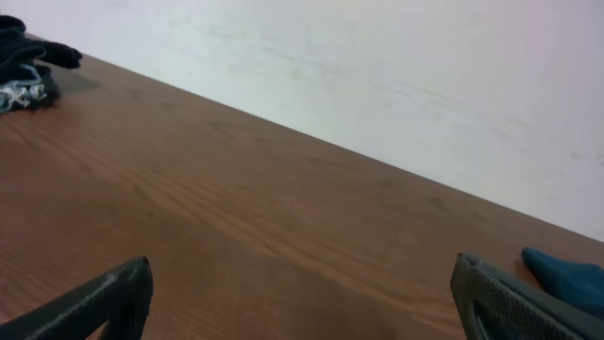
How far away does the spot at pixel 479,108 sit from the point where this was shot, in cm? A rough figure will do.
52 centimeters.
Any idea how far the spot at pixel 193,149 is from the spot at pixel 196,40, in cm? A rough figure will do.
Looks like 29 centimeters.
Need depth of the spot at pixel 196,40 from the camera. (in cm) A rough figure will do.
About 64 centimeters from the camera.
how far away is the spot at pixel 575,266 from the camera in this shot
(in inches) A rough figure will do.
16 inches, roughly.
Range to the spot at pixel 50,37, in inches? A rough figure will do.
I'd say 30 inches.
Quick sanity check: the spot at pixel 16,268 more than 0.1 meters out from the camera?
Yes
